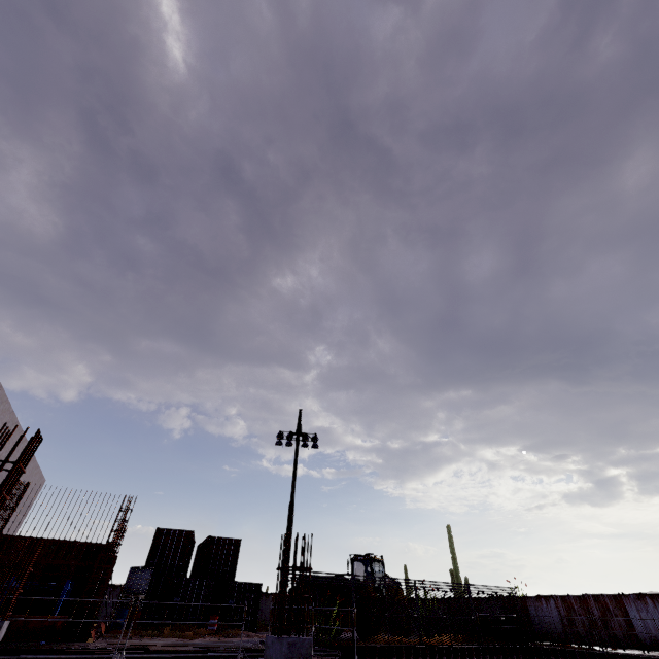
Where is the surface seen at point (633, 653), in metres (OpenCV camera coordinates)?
(15.12, 16.09, 16.38)

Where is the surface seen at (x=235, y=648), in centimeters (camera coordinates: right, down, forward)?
(-353, 1195, 1236)

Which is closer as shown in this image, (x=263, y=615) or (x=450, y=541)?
(x=263, y=615)

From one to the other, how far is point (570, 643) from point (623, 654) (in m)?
4.14

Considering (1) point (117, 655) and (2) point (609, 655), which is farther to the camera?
(2) point (609, 655)

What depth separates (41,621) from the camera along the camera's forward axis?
1188 cm

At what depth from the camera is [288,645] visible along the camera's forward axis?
525 centimetres

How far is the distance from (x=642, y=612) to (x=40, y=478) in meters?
51.0

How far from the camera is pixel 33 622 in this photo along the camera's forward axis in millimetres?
11766

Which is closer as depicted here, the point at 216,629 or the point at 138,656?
the point at 138,656

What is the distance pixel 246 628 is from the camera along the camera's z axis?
2111 cm

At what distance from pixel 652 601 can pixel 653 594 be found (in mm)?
349

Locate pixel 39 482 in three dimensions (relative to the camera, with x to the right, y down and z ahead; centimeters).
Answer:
(-3150, 1662, 3581)

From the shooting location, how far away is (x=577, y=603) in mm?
19516

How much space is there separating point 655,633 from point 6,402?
3899 cm

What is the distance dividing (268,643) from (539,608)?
2479 cm

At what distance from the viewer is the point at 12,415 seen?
2438 cm

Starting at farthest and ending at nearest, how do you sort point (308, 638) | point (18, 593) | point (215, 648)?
1. point (215, 648)
2. point (18, 593)
3. point (308, 638)

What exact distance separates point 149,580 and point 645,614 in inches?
1041

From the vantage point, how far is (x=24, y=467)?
5.36 meters

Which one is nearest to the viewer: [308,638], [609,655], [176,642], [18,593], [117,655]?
[308,638]

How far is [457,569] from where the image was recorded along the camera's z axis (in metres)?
36.5

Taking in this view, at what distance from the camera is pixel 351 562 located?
2330cm
